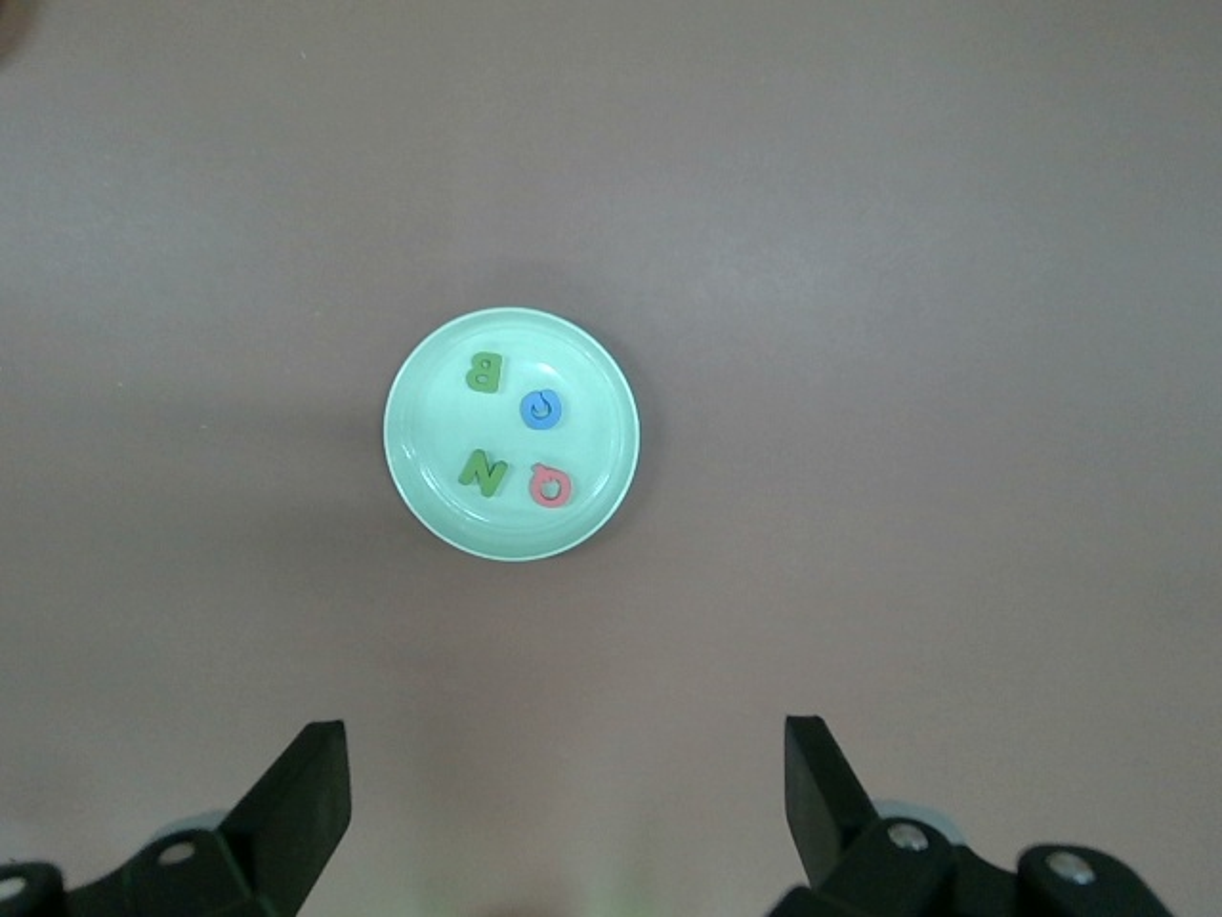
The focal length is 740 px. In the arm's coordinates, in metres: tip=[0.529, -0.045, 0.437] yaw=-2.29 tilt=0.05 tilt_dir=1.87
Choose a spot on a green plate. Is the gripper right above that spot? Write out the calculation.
Green plate: pixel (594, 430)
Going straight down, the gripper lands at: (611, 449)
Offset right in the picture ≈ -0.013 m
Offset up in the picture ≈ 0.015 m
Picture right, in the arm's axes = (cos(yaw), sin(yaw)) = (cos(-2.29), sin(-2.29)) = (-0.659, -0.752)
Picture up, in the arm's axes = (-sin(yaw), cos(yaw)) = (0.752, -0.659)
Move = offset right × picture right + offset up × picture up = -0.013 × (-0.659, -0.752) + 0.015 × (0.752, -0.659) = (0.020, 0.000) m
New position = tip + move = (0.529, -0.045) + (0.020, 0.000) = (0.549, -0.045) m
Length of the move = √(0.020² + 0.000²) = 0.02000 m
Lined up (within 0.02 m)? 0.02000 ≥ 0.02, so no
